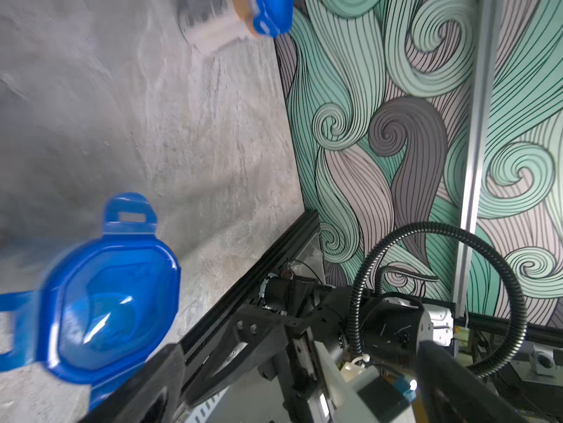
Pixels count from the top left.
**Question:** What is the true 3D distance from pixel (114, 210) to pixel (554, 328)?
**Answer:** approx. 92.0cm

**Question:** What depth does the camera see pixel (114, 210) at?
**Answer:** approx. 16.4cm

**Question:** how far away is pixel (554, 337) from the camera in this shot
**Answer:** approx. 52.4cm

